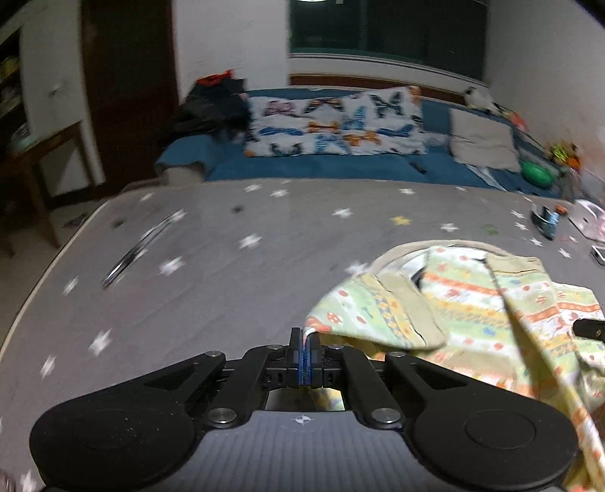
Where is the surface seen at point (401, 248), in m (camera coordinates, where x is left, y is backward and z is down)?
(-0.119, -0.332, -0.021)

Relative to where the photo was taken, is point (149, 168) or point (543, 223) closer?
point (543, 223)

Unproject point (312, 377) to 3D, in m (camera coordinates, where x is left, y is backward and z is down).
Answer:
(-0.003, -0.102, 0.043)

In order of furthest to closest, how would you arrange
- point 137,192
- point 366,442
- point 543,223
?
point 137,192 > point 543,223 > point 366,442

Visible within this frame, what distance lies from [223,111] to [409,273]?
1.389m

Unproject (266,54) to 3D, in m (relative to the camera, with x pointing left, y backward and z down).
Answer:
(0.255, -1.512, -1.438)

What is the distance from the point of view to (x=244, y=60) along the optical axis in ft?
4.982

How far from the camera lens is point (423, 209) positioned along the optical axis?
410mm

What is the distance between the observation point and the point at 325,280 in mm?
290

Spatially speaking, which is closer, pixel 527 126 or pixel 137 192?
pixel 137 192

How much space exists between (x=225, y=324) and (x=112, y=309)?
0.137 metres

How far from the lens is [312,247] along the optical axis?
33.3 cm

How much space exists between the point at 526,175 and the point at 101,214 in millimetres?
2285

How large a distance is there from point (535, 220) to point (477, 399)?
0.539 m

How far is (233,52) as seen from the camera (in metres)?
1.466

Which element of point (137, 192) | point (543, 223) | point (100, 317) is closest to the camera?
point (100, 317)

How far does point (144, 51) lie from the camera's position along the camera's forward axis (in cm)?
137.2

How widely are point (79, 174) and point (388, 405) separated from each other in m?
2.902

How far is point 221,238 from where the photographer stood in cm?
34.7

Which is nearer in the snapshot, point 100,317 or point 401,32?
point 100,317

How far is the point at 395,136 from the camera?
1.631m

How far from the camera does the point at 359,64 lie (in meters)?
1.936

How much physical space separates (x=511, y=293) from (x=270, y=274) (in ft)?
0.913
